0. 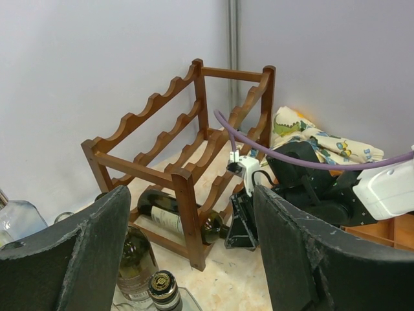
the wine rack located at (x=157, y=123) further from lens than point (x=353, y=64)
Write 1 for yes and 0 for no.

1

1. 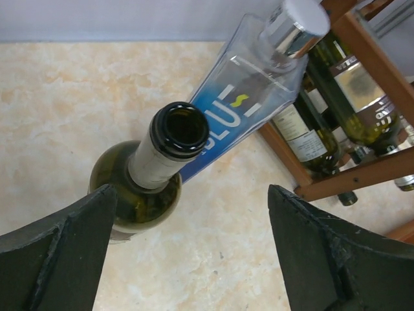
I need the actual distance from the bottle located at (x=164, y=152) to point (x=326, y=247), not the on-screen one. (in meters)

0.079 meters

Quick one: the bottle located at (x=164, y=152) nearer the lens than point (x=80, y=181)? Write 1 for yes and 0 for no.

1

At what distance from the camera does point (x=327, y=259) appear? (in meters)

0.084 meters

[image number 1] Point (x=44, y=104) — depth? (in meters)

0.390 meters

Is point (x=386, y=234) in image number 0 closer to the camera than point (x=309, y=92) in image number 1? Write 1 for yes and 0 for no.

0

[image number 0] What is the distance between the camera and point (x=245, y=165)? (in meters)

0.498 meters

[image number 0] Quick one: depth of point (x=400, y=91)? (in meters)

0.632 meters

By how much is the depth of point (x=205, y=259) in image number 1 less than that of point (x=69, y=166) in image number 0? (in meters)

0.275 meters

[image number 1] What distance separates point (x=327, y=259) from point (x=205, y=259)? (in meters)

0.352 meters

